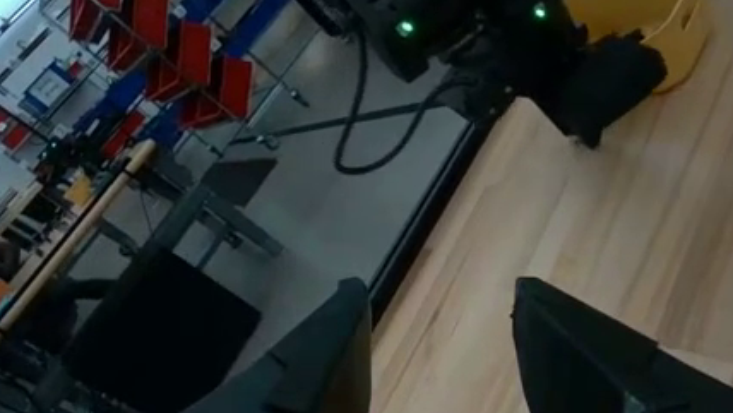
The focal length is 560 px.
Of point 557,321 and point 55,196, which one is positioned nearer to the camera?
point 557,321

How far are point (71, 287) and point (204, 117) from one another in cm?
172.3

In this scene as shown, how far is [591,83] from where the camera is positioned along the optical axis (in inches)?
13.71

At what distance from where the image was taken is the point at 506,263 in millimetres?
441

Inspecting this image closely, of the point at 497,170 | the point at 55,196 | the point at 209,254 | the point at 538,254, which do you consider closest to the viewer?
the point at 538,254

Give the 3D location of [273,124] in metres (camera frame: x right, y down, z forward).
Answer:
(-0.730, -0.647, 4.398)

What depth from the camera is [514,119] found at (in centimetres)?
56.5

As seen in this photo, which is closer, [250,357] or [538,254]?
[538,254]

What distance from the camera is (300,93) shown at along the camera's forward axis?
14.432ft

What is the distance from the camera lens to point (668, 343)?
30.8 centimetres

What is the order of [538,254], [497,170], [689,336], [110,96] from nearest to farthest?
[689,336] < [538,254] < [497,170] < [110,96]

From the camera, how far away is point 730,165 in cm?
35.2

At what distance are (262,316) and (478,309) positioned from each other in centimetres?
223.2

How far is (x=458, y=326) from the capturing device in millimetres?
433

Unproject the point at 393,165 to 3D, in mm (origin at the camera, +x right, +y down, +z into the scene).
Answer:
(126, -191, 2592)

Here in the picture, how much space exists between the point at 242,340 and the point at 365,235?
74.0 cm

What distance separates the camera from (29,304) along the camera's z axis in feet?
7.274

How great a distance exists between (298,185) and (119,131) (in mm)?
988

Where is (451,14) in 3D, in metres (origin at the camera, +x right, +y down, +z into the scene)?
(0.054, -0.121, 0.349)

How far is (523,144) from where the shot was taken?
529mm

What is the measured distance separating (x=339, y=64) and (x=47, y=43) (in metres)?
2.465

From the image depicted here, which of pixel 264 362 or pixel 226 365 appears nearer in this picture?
pixel 264 362

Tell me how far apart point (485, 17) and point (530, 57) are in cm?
4.0
